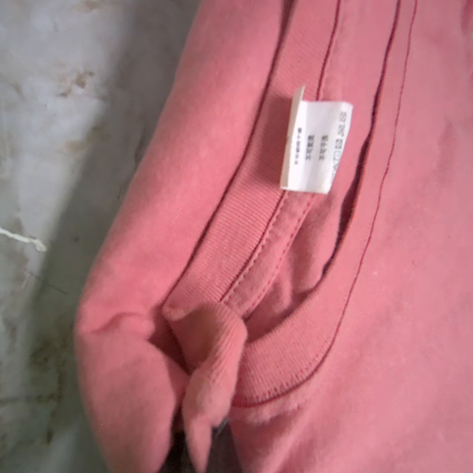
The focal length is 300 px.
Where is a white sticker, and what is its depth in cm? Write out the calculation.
Location: (318, 128)
Edges: (287, 136), (344, 146)
Apparent size = sqrt((344 - 287)^2 + (146 - 136)^2) = 58 px
Actual size ≈ 1.9 cm
Distance = focal length * actual size / apparent size = 300 * 1.9 / 58 = 9.8 cm
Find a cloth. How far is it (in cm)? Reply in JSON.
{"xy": [318, 319], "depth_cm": 10.3}
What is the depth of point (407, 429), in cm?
11.8
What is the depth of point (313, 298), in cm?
10.3
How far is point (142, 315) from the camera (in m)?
0.094
